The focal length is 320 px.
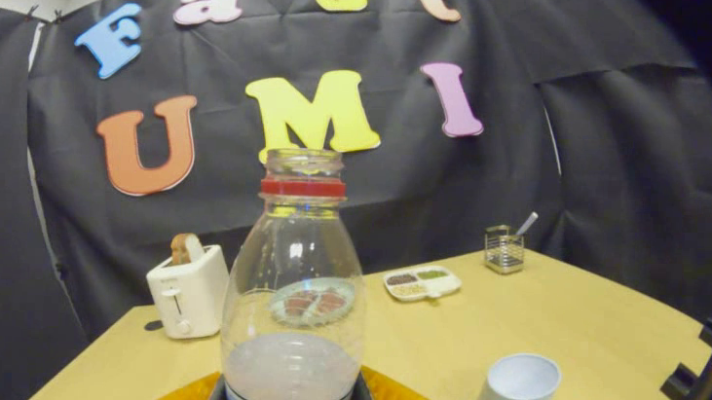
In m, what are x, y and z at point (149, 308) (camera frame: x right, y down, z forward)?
(-0.551, 0.322, 0.680)

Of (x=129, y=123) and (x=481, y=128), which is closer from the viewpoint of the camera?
(x=129, y=123)

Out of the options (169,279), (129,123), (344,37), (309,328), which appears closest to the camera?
(309,328)

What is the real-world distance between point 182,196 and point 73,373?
0.62 m

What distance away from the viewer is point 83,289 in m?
0.70

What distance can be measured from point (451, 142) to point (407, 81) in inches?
10.45

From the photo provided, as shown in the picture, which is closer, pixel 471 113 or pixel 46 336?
pixel 46 336

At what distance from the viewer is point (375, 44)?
0.96 meters

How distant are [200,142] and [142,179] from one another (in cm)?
21.2

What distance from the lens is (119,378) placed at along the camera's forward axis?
354 millimetres

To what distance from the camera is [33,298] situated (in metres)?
0.52

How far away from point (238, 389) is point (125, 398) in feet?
1.49

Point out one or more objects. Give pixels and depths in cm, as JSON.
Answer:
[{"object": "bottle", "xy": [291, 347], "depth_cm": 9.3}]

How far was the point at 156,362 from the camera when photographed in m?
0.41

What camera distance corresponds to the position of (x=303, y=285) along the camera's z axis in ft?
0.32

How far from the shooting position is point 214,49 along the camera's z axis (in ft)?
2.72

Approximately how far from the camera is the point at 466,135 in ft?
3.37

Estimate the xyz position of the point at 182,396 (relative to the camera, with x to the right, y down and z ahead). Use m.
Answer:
(-0.065, 0.088, 0.088)
